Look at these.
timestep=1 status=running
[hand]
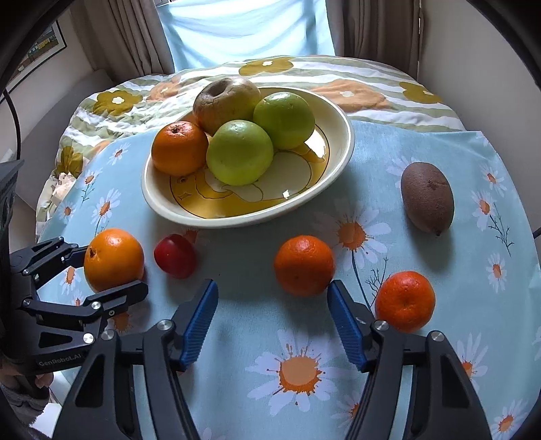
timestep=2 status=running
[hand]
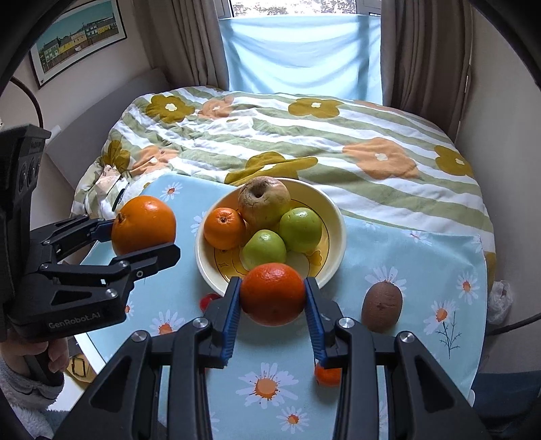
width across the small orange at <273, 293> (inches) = 1.3
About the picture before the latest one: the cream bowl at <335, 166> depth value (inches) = 5.3
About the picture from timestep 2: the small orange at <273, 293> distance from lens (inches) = 3.9
